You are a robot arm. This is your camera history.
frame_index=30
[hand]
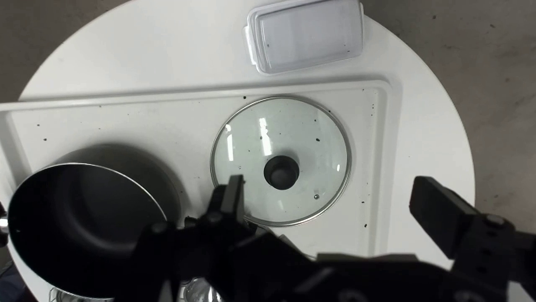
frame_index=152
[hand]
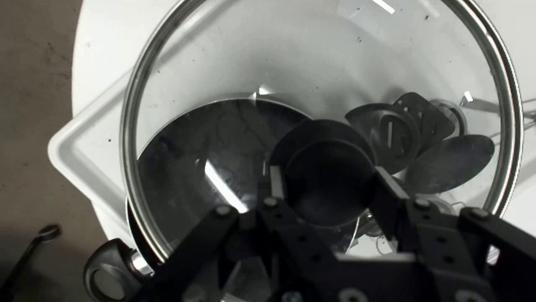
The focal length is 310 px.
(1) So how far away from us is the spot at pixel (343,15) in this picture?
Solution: 37.5 centimeters
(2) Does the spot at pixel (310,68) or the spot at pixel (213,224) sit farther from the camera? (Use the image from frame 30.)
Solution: the spot at pixel (310,68)
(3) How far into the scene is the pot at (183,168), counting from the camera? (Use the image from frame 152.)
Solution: 22.2 centimeters
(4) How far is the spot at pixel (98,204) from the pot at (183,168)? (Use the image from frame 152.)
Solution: 25.9 centimeters
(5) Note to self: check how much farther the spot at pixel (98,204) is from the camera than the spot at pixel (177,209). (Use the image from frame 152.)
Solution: 18.6 centimeters
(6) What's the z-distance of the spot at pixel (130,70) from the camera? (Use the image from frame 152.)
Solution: 38.1 centimeters
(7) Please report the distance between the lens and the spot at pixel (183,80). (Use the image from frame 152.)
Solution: 38.8 centimeters
